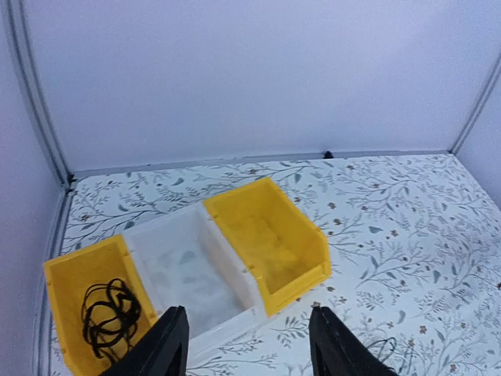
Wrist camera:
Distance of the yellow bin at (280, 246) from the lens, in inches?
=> Looks like 16.7 inches.
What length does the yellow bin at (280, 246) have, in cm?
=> close to 18.0 centimeters
